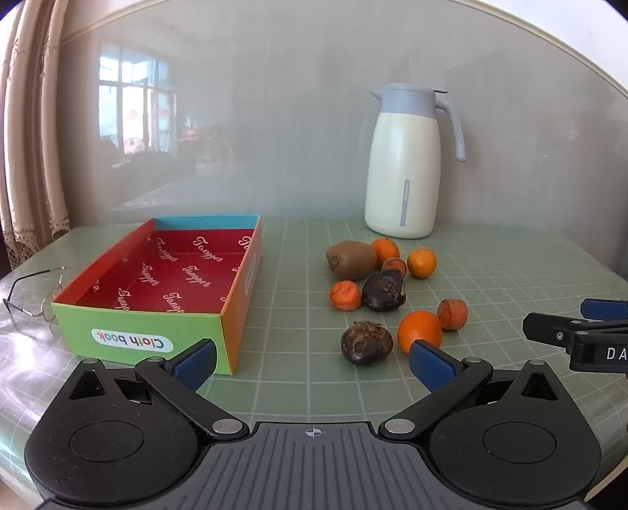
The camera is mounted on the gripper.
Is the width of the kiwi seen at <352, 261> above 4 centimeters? Yes
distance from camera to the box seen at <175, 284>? About 13.0 inches.
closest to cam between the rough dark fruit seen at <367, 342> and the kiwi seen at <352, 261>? The rough dark fruit is in front.
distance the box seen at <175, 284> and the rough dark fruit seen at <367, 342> It's about 9.4 inches.
